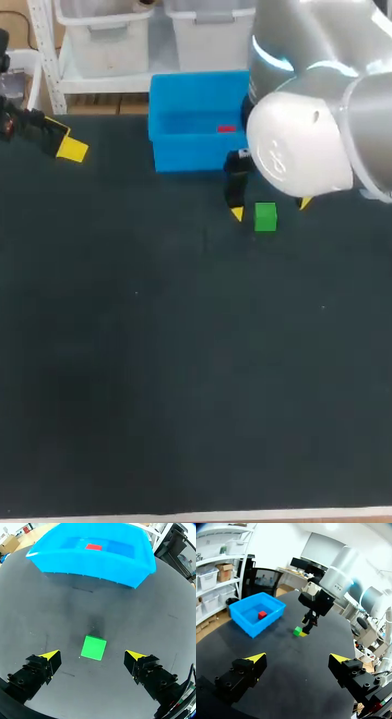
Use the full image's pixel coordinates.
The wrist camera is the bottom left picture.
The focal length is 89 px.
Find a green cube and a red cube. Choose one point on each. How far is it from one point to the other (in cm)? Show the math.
Green cube: at (94, 648), depth ≈ 11.4 cm
Red cube: at (94, 547), depth ≈ 13.0 cm
Offset in the image plane ≈ 18.0 cm
Depth offset = 13.0 - 11.4 = 1.6 cm
Straight-line distance = sqrt(offset in the image plane^2 + depth offset^2) = sqrt(18.0^2 + 1.6^2) = 18.1 cm
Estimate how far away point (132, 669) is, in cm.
7.9
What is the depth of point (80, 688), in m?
0.132
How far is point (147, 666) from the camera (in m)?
0.063
